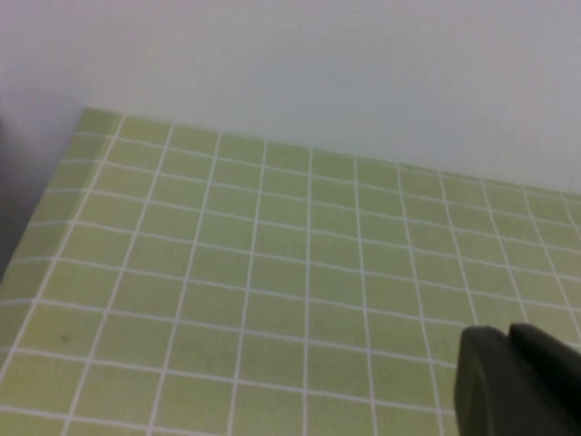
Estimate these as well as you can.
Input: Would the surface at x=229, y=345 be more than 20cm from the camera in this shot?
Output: Yep.
